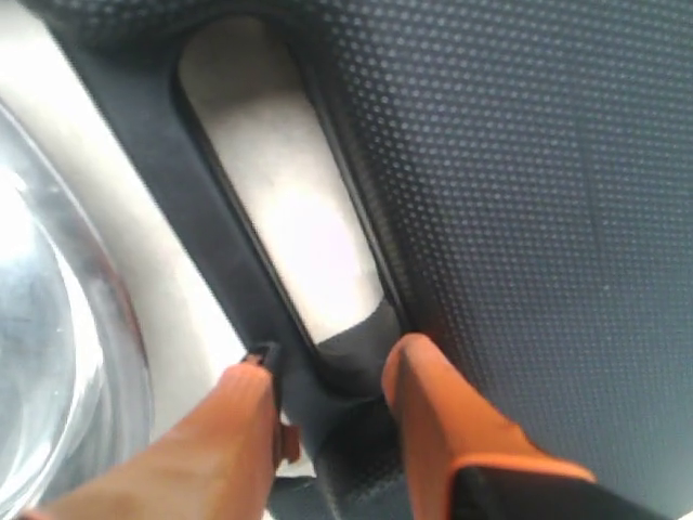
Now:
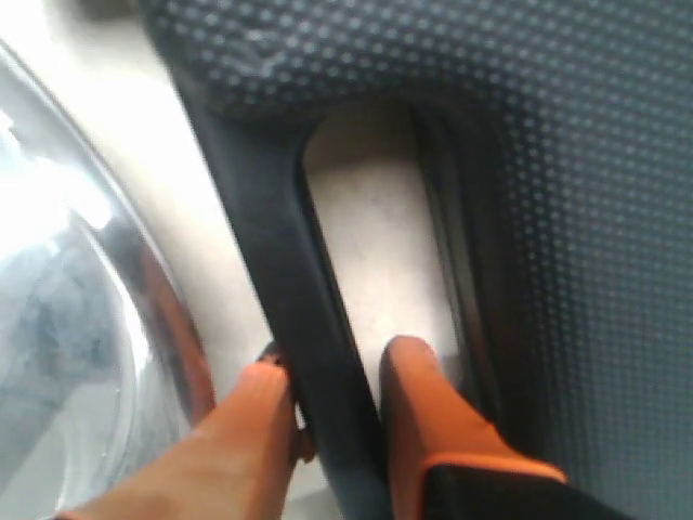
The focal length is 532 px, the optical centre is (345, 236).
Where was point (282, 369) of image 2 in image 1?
on the gripper
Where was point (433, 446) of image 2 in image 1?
on the gripper
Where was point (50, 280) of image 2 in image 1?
out of view
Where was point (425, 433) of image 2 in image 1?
on the gripper
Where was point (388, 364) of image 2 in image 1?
on the gripper
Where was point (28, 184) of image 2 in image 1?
out of view
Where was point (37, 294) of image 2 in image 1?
out of view
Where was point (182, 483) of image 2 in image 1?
on the gripper
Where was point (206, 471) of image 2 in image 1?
on the gripper
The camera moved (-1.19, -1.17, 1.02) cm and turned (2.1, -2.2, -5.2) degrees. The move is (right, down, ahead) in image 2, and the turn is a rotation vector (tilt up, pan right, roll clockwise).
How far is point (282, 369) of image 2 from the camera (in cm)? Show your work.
Same point in image 1: it moves with the camera, so can't triangulate
Depth ≈ 10.0 cm
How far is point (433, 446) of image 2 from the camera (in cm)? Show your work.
Same point in image 1: it moves with the camera, so can't triangulate
Depth ≈ 7.5 cm
